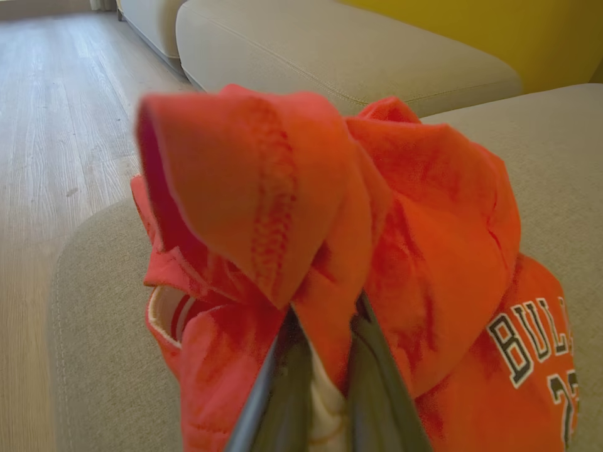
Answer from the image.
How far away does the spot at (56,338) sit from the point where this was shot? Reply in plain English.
19.4 cm, roughly.
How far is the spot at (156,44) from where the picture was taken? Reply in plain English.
I'd say 143.6 cm.
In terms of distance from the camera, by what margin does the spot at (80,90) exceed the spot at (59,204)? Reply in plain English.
About 52.5 cm.
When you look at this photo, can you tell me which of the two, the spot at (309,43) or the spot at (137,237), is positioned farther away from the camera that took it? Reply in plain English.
The spot at (309,43) sits farther back.
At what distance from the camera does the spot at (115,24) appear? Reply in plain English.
218.5 cm or so.
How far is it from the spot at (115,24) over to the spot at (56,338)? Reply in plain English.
~271.7 cm
